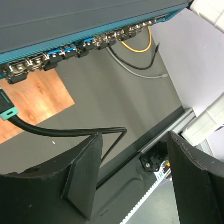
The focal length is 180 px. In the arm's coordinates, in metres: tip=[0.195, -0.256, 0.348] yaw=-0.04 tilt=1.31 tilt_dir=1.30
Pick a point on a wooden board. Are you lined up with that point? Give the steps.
Wooden board: at (32, 102)
Where the gripper would land if it went straight down: (34, 161)
Error right in the picture ≈ -0.027 m
Error up in the picture ≈ 0.124 m
Picture right, in the arm's axes = (cos(yaw), sin(yaw)) = (cos(-0.04), sin(-0.04)) = (0.999, -0.040)
Picture up, in the arm's axes = (-sin(yaw), cos(yaw)) = (0.040, 0.999)
Move = error right × picture right + error up × picture up = -0.027 × (0.999, -0.040) + 0.124 × (0.040, 0.999) = (-0.022, 0.125) m
New position = tip + move = (0.195, -0.256) + (-0.022, 0.125) = (0.173, -0.131) m
Length of the move = √((-0.022)² + 0.125²) = 0.127 m
Lined up (within 0.02 m)? 0.127 ≥ 0.02, so no
